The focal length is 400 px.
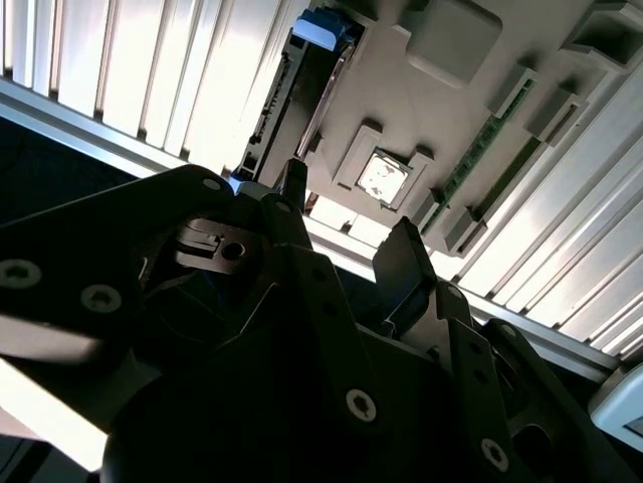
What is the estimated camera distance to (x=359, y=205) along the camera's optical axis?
348mm

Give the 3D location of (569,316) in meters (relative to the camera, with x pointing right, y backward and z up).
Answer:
(0.248, -0.393, -0.077)

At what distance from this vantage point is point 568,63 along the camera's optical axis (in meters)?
0.28

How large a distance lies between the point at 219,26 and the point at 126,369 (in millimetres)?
294

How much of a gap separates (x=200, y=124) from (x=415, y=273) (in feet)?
0.88

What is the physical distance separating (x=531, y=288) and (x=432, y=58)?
0.30 metres

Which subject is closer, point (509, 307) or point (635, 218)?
point (635, 218)

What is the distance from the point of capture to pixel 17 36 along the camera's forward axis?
31.5 cm

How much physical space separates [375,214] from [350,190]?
34 millimetres

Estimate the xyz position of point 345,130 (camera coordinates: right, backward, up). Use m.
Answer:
(0.020, -0.315, 0.086)

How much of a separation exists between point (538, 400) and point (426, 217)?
233 mm

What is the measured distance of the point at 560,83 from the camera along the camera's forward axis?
281 millimetres

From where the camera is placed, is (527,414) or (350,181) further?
(350,181)

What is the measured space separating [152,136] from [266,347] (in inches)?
12.62

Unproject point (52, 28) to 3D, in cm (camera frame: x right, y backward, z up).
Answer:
(-21.0, -30.9, 16.5)

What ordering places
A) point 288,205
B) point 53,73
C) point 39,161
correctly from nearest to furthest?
point 288,205
point 53,73
point 39,161

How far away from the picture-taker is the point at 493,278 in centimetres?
38.0

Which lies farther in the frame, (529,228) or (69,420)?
(529,228)

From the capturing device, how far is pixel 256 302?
3.79 inches

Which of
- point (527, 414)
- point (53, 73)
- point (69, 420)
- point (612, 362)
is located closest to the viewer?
point (69, 420)

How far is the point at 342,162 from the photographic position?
32.7 cm

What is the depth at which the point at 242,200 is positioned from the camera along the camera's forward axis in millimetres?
116

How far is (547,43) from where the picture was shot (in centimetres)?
27.0
